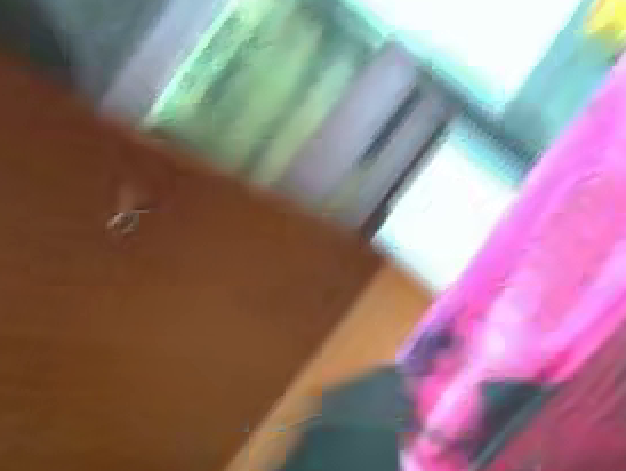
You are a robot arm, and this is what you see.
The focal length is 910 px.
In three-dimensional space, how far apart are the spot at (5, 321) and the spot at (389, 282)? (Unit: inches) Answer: 5.8 inches.
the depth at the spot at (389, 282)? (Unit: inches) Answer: 13.5 inches.
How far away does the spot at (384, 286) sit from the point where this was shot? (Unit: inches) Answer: 13.5 inches.
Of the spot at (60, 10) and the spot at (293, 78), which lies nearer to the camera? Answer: The spot at (60, 10).
